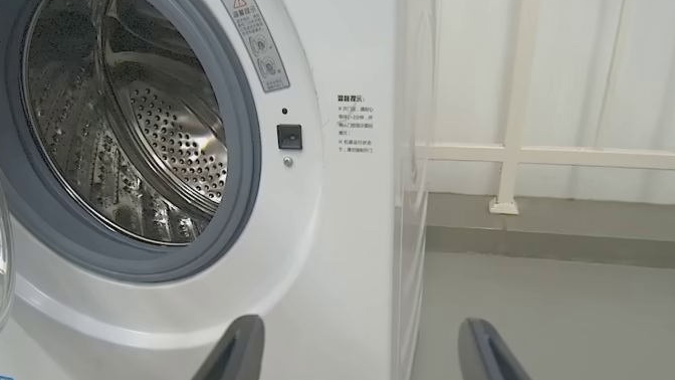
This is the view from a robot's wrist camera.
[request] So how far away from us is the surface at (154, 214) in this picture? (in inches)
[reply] 25.0
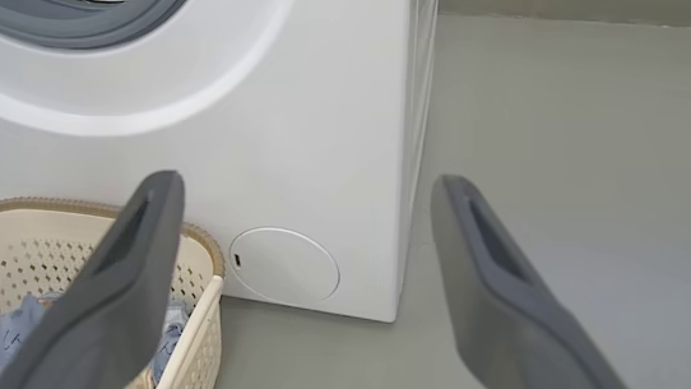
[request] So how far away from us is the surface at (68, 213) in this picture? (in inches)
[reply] 22.9
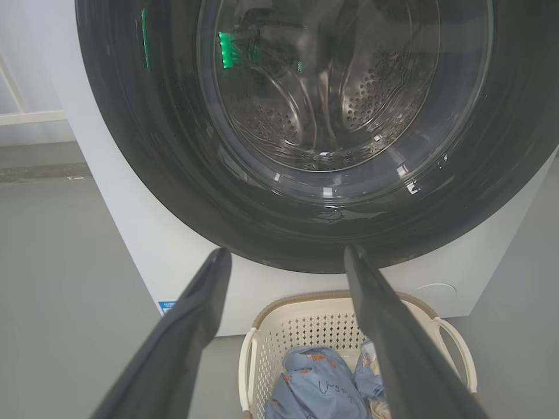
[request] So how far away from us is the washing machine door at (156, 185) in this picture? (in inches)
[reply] 12.8
